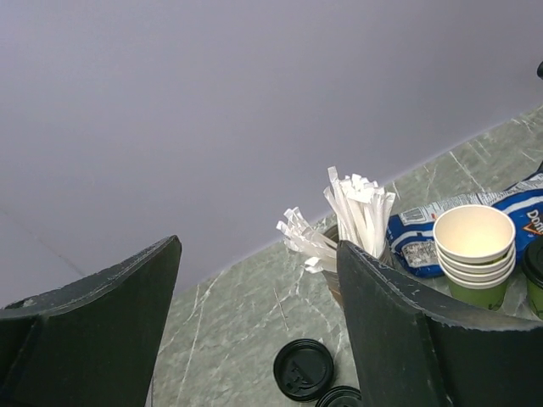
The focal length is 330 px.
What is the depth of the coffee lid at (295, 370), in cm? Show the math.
True size ≈ 9.2 cm
Edges: (273, 370), (333, 370)
Size in the image = 333 - 273 = 60 px
Distance = focal length × true size / size in the image = 330 × 9.2 / 60 = 50.6 cm
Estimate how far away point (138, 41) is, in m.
0.48
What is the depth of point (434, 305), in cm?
7.6
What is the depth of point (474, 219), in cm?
42.9
